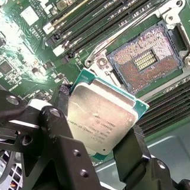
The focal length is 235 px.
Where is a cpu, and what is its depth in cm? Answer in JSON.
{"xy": [99, 121], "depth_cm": 14.6}
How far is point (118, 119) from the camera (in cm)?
14.3
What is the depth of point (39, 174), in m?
0.101
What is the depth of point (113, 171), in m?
0.282
